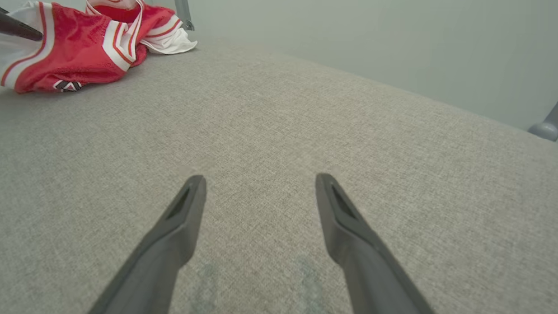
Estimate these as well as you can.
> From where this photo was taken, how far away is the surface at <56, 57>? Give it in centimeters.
27.7
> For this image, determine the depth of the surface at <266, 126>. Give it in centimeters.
23.0
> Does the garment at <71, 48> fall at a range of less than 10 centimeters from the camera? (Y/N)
N
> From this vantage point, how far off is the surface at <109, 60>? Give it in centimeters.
28.3
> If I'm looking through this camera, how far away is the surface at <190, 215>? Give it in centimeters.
8.4
